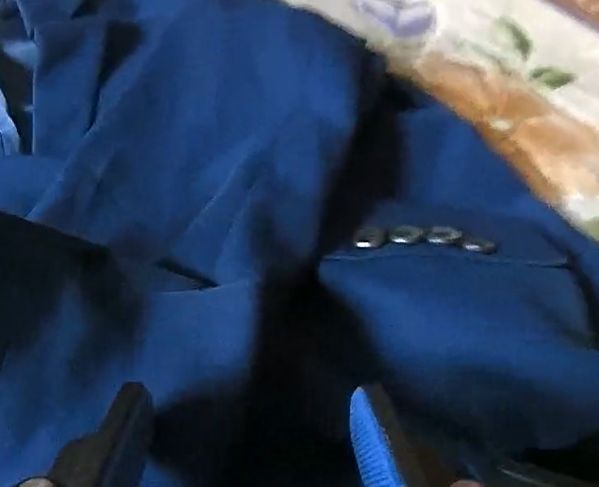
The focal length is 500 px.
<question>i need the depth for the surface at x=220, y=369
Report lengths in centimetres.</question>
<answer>13.5 cm</answer>
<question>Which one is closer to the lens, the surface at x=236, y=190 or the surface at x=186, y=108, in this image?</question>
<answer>the surface at x=236, y=190</answer>
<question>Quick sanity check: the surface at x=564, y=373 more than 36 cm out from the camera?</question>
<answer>no</answer>
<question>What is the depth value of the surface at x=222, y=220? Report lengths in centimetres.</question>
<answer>18.7 cm</answer>
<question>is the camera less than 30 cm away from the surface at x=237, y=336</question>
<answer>yes</answer>
